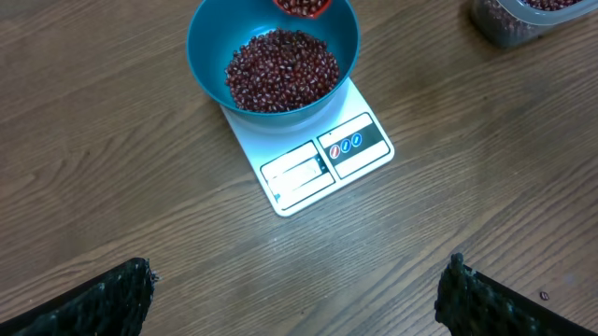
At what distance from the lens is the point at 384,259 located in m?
0.329

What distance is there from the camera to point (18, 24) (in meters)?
0.440

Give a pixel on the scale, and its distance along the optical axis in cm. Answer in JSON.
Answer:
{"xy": [321, 163], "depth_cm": 34.3}

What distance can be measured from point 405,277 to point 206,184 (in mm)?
247

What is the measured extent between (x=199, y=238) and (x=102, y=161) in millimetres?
161

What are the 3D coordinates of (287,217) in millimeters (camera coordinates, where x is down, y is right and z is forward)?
(56, -14, 346)

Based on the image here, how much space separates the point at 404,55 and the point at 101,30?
1.402ft

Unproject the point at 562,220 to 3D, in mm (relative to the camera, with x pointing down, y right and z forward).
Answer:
(58, 293, 334)

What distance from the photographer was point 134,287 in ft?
0.281

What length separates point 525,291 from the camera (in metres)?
0.316

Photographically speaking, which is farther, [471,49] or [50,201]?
[471,49]

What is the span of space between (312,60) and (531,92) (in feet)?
0.923

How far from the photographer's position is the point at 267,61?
0.341 m

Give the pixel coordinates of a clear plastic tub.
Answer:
[528,19]

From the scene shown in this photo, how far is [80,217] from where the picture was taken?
0.355m

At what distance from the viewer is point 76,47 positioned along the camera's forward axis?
425mm

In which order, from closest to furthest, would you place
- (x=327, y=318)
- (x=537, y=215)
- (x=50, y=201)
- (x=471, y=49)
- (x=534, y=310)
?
(x=534, y=310) < (x=327, y=318) < (x=537, y=215) < (x=50, y=201) < (x=471, y=49)

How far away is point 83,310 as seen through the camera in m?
0.067
